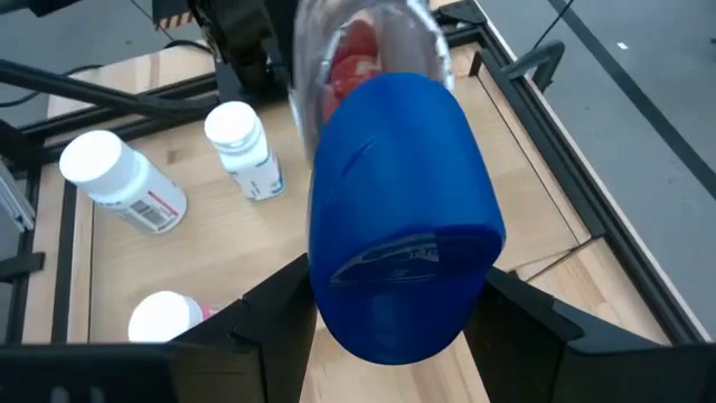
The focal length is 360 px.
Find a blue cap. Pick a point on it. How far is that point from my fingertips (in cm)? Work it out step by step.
Where the fingertips would meet: pixel (390, 266), depth: about 10.9 cm
Blue cap: pixel (406, 227), depth: about 6.5 cm
Ahead = object depth - fingertip depth = 6.5 - 10.9 = -4.4 cm
Right of the fingertips: about -0.1 cm
Down from the fingertips: about -1.4 cm
Total distance = sqrt(ahead^2 + right^2 + down^2) = sqrt((-4.4)^2 + (-0.1)^2 + (-1.4)^2) = 4.6 cm
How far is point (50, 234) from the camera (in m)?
0.507
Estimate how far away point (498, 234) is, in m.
0.067
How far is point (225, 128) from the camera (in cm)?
26.7
